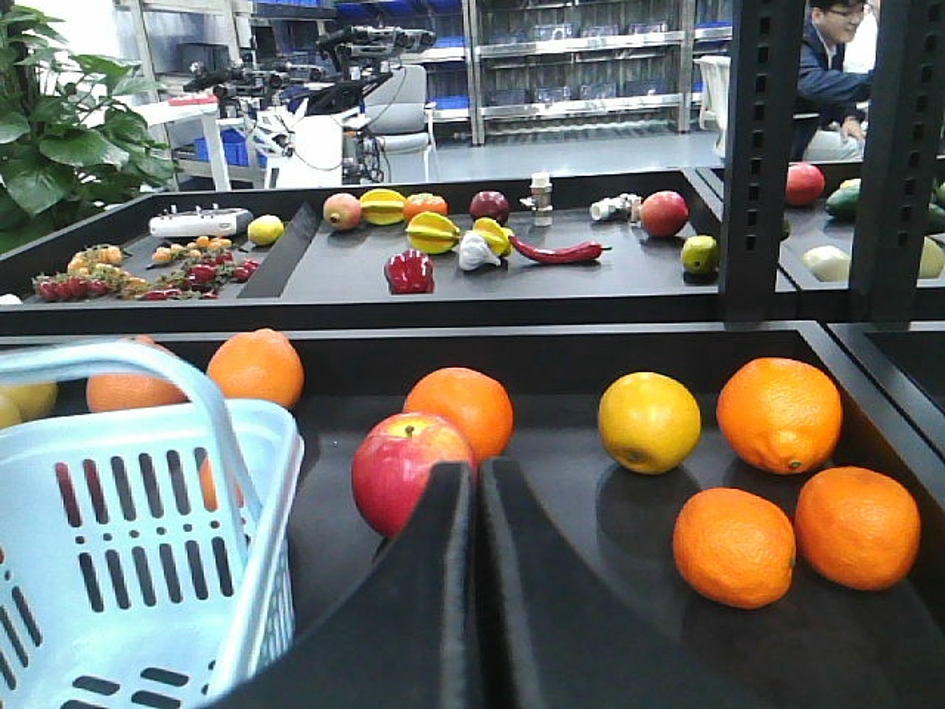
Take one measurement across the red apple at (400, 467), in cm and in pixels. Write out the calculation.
Physical size ≈ 9.1 cm
Edges: (356, 504), (451, 426)
Apparent size = √((451 - 356)² + (504 - 426)²) = 123 px
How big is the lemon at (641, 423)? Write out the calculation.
Physical size ≈ 8.3 cm
Edges: (598, 423), (700, 423)
Apparent size = 700 - 598 = 102 px
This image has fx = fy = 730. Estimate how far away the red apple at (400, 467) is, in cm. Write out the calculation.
Distance = focal length · physical size / apparent size = 730 · 9.1 / 123 = 54.0 cm
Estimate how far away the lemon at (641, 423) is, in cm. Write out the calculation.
Distance = focal length · physical size / apparent size = 730 · 8.3 / 102 = 59.4 cm
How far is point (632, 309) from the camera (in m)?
0.860
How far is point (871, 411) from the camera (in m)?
0.578
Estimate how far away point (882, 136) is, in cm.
69.1
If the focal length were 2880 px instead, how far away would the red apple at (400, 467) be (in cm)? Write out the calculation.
Distance = focal length · physical size / apparent size = 2880 · 9.1 / 123 = 213.1 cm
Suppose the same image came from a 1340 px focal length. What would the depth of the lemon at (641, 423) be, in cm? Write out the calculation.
Distance = focal length · physical size / apparent size = 1340 · 8.3 / 102 = 109.0 cm
